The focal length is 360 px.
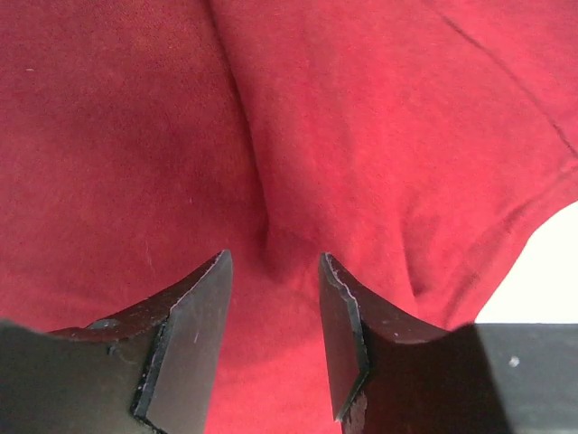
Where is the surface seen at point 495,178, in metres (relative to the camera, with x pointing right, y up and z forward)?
(0.115, 0.024, 0.195)

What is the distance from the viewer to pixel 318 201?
0.496 feet

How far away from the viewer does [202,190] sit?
0.498ft

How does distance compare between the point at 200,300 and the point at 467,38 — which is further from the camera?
the point at 467,38

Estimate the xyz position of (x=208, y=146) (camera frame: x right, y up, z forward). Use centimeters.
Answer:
(-3.4, 3.2, 14.7)

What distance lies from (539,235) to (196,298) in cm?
22.2

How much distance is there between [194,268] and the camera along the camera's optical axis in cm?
16.2

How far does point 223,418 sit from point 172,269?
3.73 inches

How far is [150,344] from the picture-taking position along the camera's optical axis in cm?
6.4

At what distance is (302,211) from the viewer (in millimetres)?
152

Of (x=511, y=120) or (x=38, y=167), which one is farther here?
(x=511, y=120)

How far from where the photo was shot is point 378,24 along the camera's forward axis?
15.1cm

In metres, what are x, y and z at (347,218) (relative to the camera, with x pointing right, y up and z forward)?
(0.026, 0.002, 0.157)

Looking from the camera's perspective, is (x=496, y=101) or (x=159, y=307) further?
(x=496, y=101)

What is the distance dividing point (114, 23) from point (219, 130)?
0.052 m

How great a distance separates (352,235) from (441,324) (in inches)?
4.13

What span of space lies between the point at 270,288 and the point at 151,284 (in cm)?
5.6

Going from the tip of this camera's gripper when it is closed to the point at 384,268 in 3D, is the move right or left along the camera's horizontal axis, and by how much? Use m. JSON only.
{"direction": "right", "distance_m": 0.052}

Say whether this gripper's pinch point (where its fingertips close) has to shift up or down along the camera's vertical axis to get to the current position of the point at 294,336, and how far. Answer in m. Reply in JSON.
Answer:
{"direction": "down", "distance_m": 0.045}

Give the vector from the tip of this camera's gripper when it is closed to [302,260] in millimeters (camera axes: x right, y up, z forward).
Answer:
(12, -1, 15)

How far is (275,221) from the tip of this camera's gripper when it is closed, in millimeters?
18

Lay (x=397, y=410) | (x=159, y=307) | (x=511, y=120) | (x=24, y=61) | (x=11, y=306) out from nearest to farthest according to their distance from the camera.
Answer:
(x=397, y=410) < (x=159, y=307) < (x=24, y=61) < (x=11, y=306) < (x=511, y=120)

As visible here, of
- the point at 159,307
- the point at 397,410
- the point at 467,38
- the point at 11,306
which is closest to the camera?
the point at 397,410

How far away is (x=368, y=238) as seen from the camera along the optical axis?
16.4cm

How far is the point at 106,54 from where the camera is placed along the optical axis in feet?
0.416

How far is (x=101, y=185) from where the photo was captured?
0.140m
